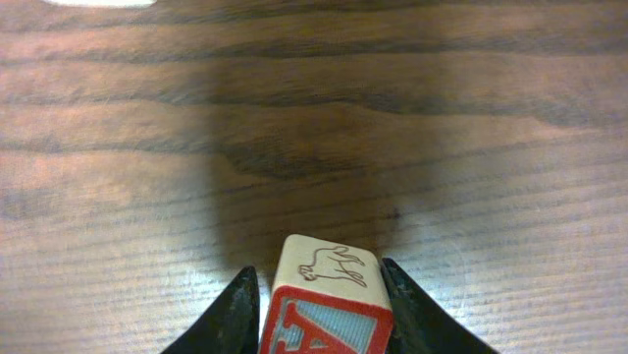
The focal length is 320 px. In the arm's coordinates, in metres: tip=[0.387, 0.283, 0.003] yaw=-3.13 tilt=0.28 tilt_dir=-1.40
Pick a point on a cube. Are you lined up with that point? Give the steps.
Cube: pixel (327, 315)
Spot straight below the gripper: (310, 292)
Offset right in the image ≈ 0.005 m
Offset up in the image ≈ 0.005 m (measured parallel to the ground, though from here the point appears below the landing spot)
Image right, in the arm's axes = (cos(yaw), sin(yaw)) = (cos(-3.13), sin(-3.13)) = (-1.000, -0.012)
Image up, in the arm's axes = (-sin(yaw), cos(yaw)) = (0.012, -1.000)
Move = offset right × image right + offset up × image up = 0.005 × (-1.000, -0.012) + 0.005 × (0.012, -1.000) = (-0.005, -0.005) m
New position = tip + move = (0.387, 0.283) + (-0.005, -0.005) = (0.382, 0.278) m
Distance to move = √((-0.005)² + (-0.005)²) = 0.007 m
Lined up (within 0.02 m)? 0.007 < 0.02, so yes
